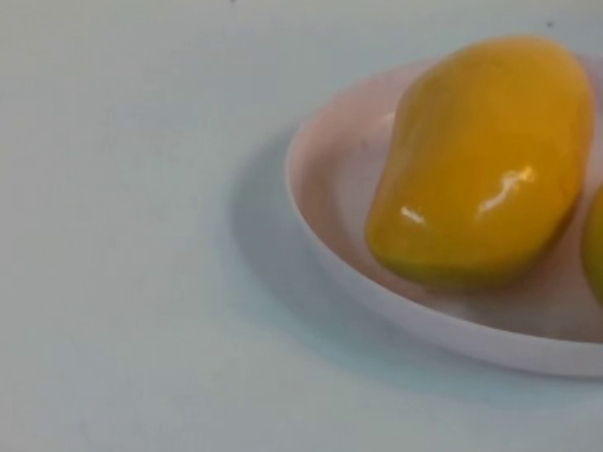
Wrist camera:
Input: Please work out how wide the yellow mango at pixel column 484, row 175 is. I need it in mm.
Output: Somewhere near 61mm.
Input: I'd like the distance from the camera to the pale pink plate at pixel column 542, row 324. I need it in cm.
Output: Roughly 32.3cm.
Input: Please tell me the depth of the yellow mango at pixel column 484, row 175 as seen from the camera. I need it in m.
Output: Roughly 0.299m from the viewpoint.
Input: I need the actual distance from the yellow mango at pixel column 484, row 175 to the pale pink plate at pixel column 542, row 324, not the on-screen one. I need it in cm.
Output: About 5.5cm apart.
